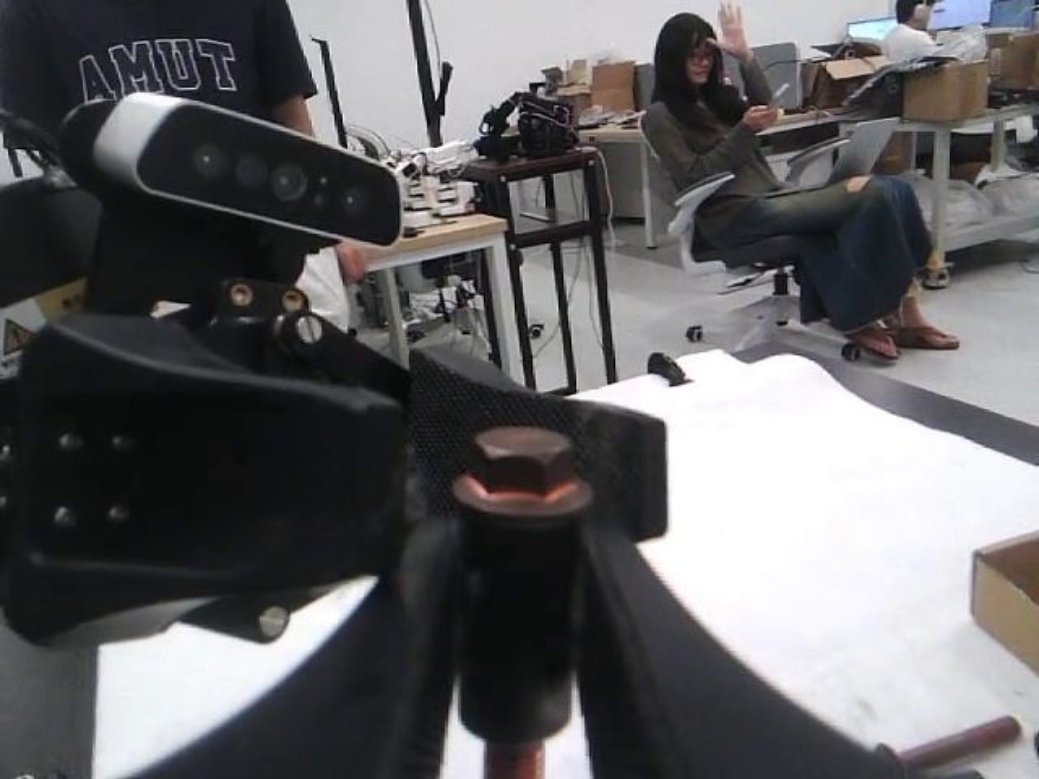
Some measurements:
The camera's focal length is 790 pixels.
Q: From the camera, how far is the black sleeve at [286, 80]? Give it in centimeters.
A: Close to 145.5 cm.
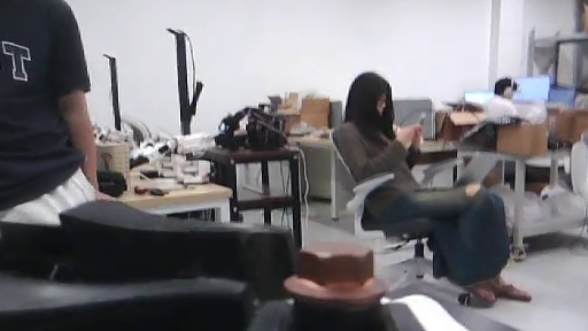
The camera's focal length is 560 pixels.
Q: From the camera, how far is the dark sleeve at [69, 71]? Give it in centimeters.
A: Close to 142.1 cm.
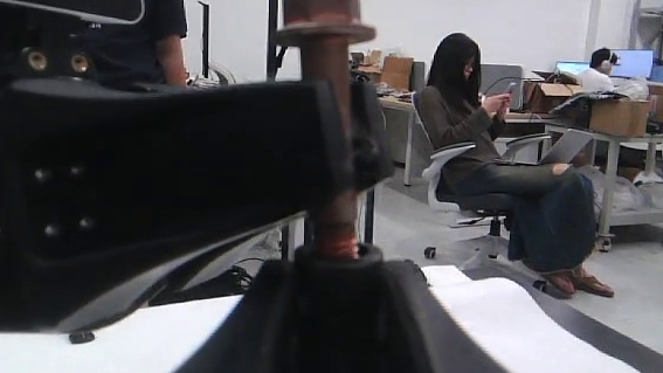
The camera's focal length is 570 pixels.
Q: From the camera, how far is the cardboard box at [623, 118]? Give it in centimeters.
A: Close to 303.7 cm.
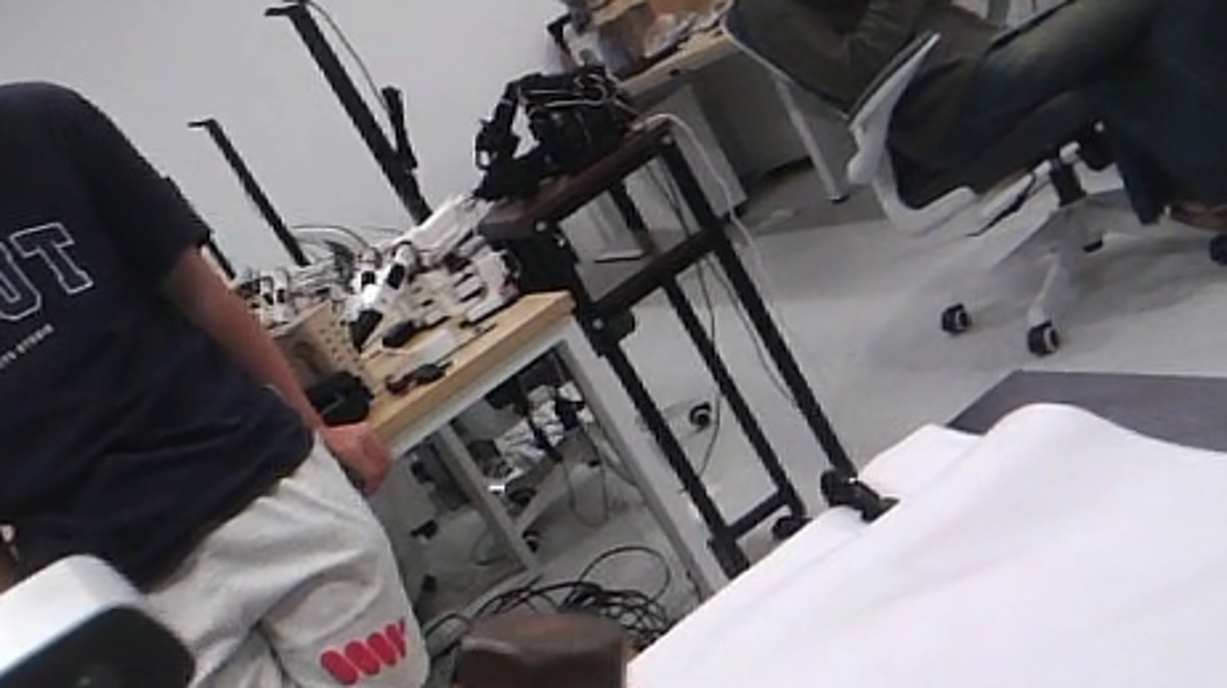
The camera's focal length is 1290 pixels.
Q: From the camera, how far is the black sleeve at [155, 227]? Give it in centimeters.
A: Close to 151.9 cm.
